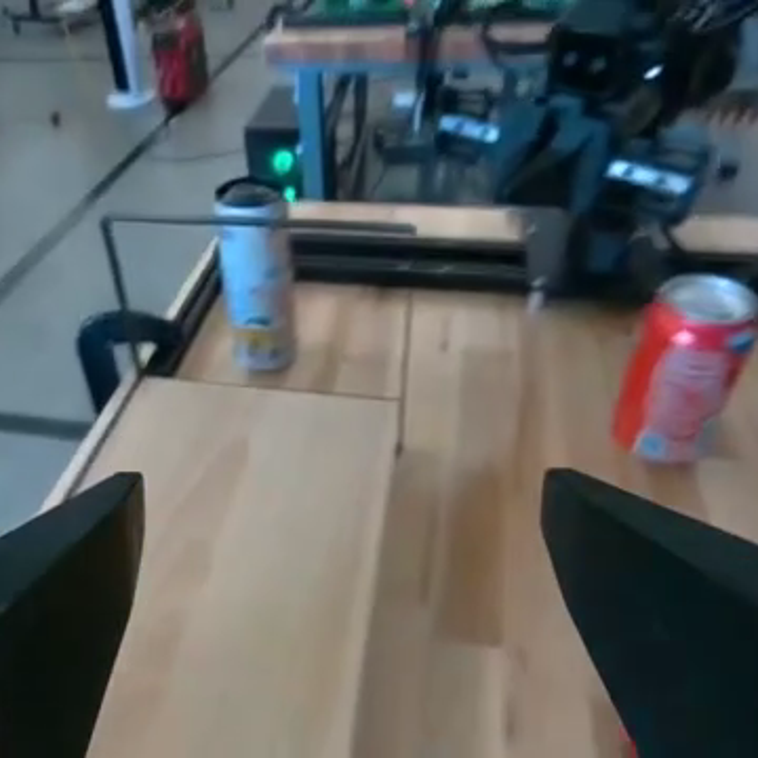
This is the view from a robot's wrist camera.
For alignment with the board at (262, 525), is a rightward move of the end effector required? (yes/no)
No.
